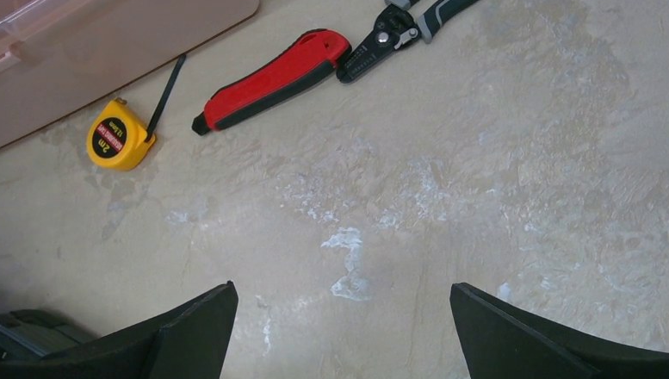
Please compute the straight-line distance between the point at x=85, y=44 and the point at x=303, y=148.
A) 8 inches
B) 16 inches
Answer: A
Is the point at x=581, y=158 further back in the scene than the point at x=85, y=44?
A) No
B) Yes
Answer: A
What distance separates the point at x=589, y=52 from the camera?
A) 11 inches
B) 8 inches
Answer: A
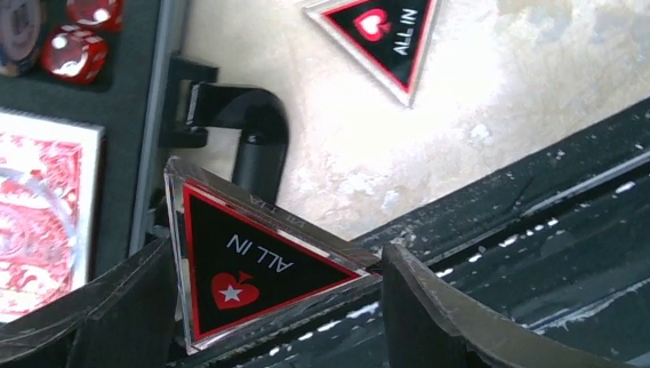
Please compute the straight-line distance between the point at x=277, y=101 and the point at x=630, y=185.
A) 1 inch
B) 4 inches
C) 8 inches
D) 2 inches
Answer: C
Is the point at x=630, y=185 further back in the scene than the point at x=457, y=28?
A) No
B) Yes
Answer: B
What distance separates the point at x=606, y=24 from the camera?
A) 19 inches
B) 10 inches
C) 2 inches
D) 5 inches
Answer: B
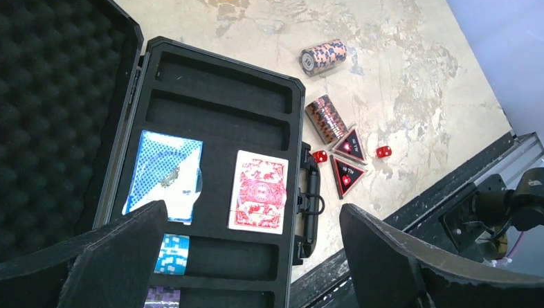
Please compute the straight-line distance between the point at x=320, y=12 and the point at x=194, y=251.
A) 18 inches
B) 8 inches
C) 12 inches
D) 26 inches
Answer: A
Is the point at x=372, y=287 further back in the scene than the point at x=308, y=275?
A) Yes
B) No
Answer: B
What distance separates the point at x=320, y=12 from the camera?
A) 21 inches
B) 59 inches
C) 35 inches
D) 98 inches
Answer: A
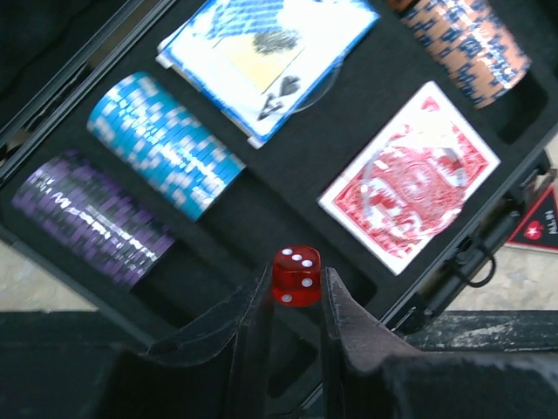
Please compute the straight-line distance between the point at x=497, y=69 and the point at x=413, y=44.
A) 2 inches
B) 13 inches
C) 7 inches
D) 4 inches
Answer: A
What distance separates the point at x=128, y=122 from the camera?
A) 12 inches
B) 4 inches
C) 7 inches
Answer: C
